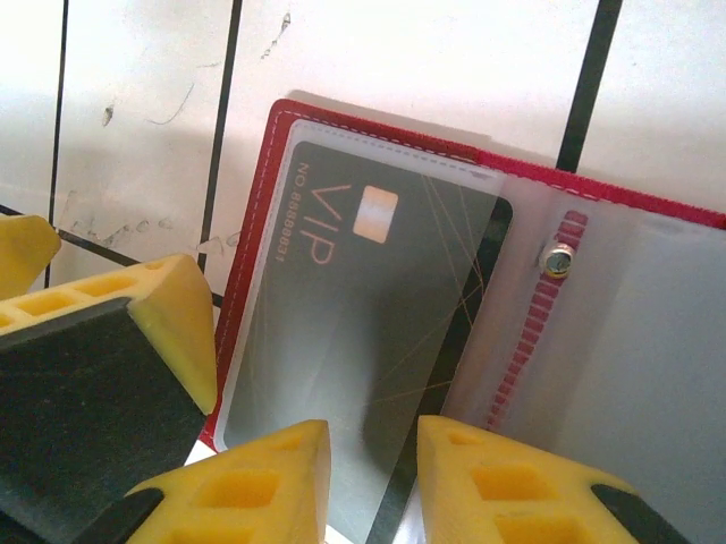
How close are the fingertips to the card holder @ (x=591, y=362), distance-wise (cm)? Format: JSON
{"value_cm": 5}
